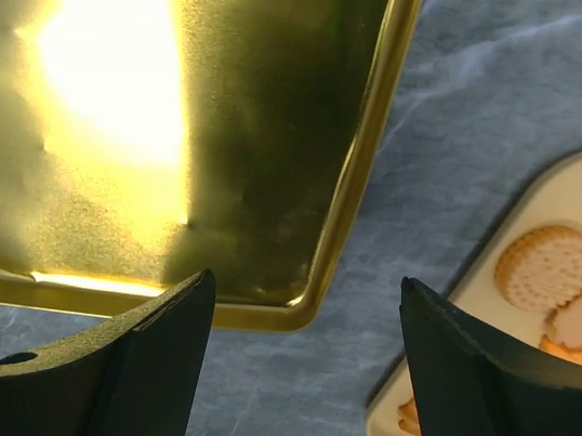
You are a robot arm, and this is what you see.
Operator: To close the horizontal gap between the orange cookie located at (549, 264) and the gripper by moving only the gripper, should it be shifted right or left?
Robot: Right
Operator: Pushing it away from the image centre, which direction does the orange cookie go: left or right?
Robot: Right
